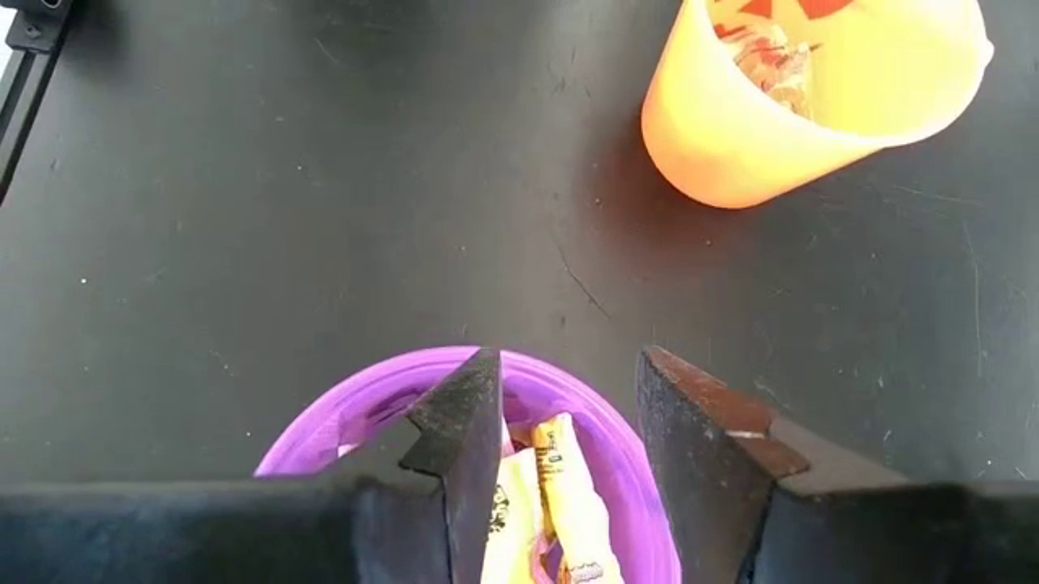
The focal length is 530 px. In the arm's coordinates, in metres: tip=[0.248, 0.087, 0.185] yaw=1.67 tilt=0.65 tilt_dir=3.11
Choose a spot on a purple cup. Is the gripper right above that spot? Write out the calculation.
Purple cup: at (543, 391)
Going straight down, the gripper lands at: (520, 408)
Gap right in the picture ≈ 0.007 m
Gap up in the picture ≈ 0.005 m
Picture right, in the arm's axes = (cos(yaw), sin(yaw)) = (cos(1.67), sin(1.67)) = (-0.099, 0.995)
Picture up, in the arm's axes = (-sin(yaw), cos(yaw)) = (-0.995, -0.099)
Move = gap right · picture right + gap up · picture up = 0.007 · (-0.099, 0.995) + 0.005 · (-0.995, -0.099) = (-0.006, 0.006) m
Goal = tip + move = (0.248, 0.087) + (-0.006, 0.006) = (0.242, 0.093) m
Distance to move = √((-0.006)² + 0.006²) = 0.008 m
Lined up (within 0.02 m)? 0.008 < 0.02, so yes
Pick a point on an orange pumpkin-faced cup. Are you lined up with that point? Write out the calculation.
Orange pumpkin-faced cup: at (900, 49)
Going straight down, the gripper lands at: (520, 408)
Gap right in the picture ≈ 0.209 m
Gap up in the picture ≈ 0.192 m
Picture right, in the arm's axes = (cos(yaw), sin(yaw)) = (cos(1.67), sin(1.67)) = (-0.099, 0.995)
Picture up, in the arm's axes = (-sin(yaw), cos(yaw)) = (-0.995, -0.099)
Move = gap right · picture right + gap up · picture up = 0.209 · (-0.099, 0.995) + 0.192 · (-0.995, -0.099) = (-0.212, 0.189) m
Goal = tip + move = (0.248, 0.087) + (-0.212, 0.189) = (0.036, 0.276) m
Distance to move = √((-0.212)² + 0.189²) = 0.284 m
Lined up (within 0.02 m)? 0.284 ≥ 0.02, so no
